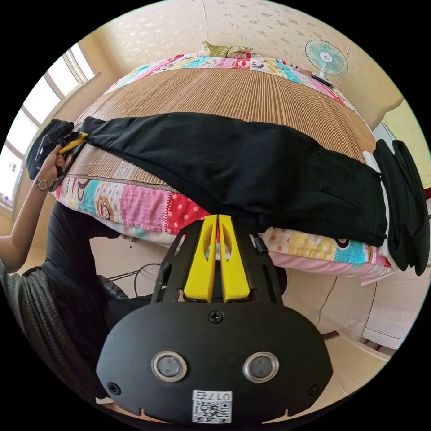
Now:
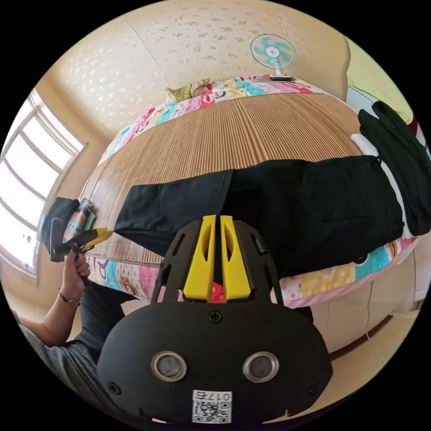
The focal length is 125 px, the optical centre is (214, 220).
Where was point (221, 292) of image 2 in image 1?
hidden
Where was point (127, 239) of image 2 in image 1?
[117, 158]
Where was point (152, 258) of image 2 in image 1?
[143, 177]
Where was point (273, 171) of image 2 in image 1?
[290, 135]
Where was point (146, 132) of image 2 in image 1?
[167, 71]
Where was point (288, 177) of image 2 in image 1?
[302, 146]
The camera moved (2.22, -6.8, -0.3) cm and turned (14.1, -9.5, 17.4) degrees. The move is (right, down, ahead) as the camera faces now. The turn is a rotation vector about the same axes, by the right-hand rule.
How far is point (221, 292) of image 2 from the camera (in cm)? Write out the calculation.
In image 1: hidden, so can't triangulate
Estimated depth ~ 18.6 cm
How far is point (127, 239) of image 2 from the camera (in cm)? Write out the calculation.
In image 1: (117, 158)
Lens distortion: too large to triangulate
Estimated depth ~ 29.6 cm
